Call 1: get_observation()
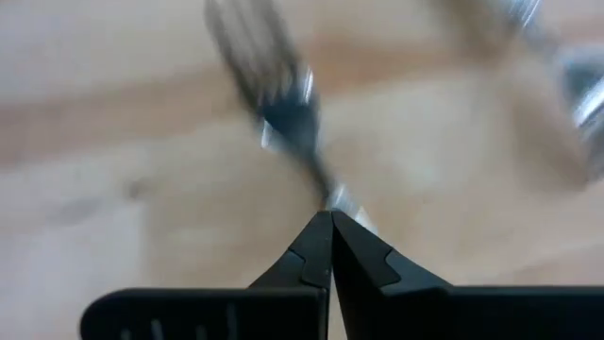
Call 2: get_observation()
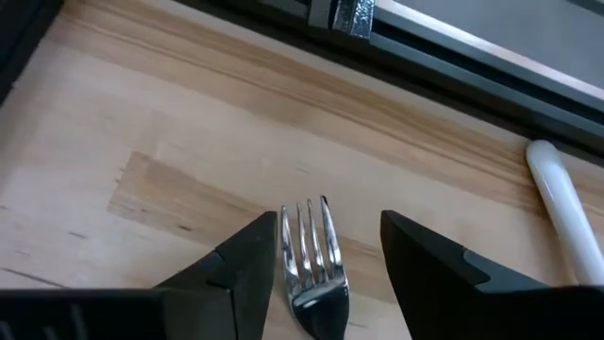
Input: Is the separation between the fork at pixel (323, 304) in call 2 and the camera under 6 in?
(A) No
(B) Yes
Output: (B) Yes
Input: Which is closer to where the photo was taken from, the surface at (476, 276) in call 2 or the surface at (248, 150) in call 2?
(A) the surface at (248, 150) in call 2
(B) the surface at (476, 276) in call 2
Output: (B) the surface at (476, 276) in call 2
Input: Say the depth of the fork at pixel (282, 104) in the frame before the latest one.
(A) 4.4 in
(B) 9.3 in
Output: (A) 4.4 in
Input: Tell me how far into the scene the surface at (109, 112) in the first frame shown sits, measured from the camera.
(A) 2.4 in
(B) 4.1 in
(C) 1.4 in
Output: (B) 4.1 in
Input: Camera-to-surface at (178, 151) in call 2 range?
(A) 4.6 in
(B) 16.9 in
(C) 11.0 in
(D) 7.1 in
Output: (A) 4.6 in
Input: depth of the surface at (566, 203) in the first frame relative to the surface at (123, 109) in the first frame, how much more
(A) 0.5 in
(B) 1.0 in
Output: (B) 1.0 in
